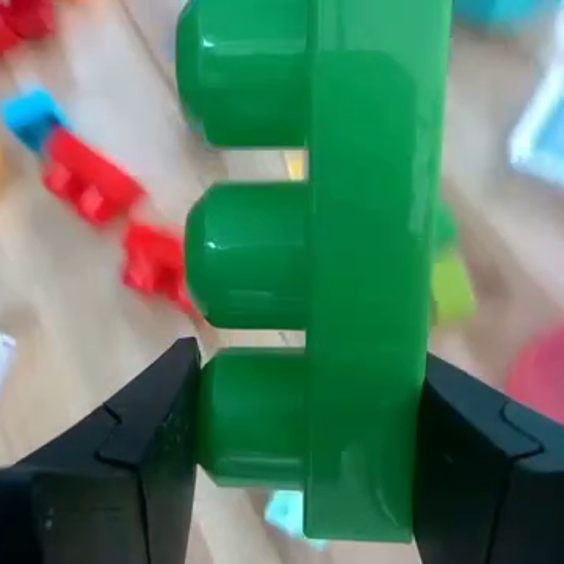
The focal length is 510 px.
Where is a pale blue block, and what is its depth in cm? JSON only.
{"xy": [32, 116], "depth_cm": 33.5}
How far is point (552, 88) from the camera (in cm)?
30.4
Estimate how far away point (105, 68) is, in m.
0.378
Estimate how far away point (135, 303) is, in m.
0.320
